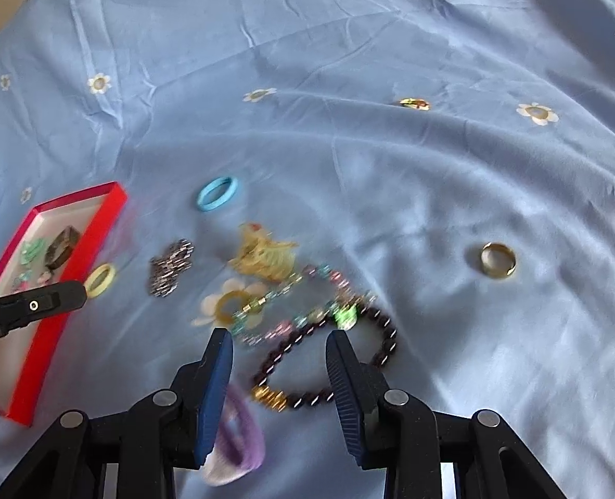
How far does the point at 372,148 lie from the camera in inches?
9.48

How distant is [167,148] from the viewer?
364mm

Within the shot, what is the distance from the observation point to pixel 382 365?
14.2 centimetres

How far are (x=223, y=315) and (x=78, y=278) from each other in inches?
7.09

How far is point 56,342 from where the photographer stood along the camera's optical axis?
215 millimetres

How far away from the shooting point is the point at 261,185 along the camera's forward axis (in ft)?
0.865

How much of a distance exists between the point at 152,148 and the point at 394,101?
0.308 metres

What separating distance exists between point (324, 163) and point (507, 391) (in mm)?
206

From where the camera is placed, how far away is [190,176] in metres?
0.316

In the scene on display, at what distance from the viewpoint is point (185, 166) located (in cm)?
33.0

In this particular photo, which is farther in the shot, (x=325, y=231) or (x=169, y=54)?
(x=169, y=54)

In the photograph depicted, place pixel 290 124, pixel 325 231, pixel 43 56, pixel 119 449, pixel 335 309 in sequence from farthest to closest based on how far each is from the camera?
1. pixel 43 56
2. pixel 290 124
3. pixel 325 231
4. pixel 335 309
5. pixel 119 449

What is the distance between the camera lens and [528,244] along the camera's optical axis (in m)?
0.160

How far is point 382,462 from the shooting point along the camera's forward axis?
0.065 meters

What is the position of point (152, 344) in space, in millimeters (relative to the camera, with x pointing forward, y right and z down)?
(188, -101, 63)

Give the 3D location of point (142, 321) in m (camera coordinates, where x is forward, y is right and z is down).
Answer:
(0.205, -0.118, 0.052)

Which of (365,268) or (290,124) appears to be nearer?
(365,268)

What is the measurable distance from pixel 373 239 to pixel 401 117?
12.7cm

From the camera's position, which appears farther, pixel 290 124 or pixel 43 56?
pixel 43 56

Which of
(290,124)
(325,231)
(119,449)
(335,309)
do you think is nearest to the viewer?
(119,449)

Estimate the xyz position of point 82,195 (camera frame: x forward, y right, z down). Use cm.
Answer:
(33.6, -28.8, -7.3)

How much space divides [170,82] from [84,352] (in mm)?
444

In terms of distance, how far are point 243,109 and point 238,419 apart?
0.350 metres
